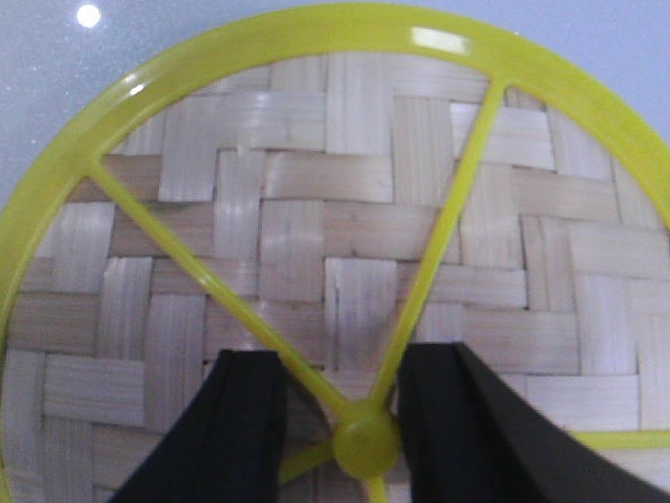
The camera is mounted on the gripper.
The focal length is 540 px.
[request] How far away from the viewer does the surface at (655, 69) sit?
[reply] About 17cm.
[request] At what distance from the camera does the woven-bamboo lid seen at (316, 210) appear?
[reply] About 14cm.
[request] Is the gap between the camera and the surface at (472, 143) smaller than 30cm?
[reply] Yes.
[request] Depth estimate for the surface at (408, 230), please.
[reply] About 13cm.
